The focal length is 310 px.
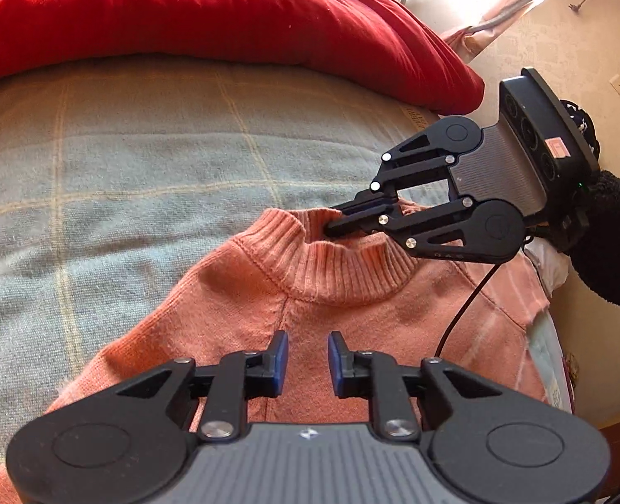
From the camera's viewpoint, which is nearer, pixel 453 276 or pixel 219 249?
pixel 219 249

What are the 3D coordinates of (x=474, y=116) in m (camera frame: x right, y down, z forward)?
(0.860, -0.718, 1.353)

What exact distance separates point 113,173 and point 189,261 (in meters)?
0.08

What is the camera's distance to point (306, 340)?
17.3cm

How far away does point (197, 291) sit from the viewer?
0.15 m

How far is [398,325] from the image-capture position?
0.710 feet

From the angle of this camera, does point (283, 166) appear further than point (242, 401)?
Yes

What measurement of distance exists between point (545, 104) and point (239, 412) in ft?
0.78

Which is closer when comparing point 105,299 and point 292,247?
point 105,299

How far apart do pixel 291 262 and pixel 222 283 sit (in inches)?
1.80

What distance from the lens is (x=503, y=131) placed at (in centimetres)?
20.2

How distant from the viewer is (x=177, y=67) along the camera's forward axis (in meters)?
0.24

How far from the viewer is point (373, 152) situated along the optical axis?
342mm

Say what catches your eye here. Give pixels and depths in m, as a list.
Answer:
- red quilt (228,22): 0.234 m
- ribbed collar (341,271): 0.204 m
- salmon sweater (295,312): 0.178 m
- pale blue blanket (125,171): 0.170 m

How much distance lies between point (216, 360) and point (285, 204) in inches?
5.09

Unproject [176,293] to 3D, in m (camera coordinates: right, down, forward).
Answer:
(-0.066, 0.020, 0.142)

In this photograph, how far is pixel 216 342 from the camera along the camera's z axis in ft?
0.47

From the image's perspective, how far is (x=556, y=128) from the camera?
0.453ft
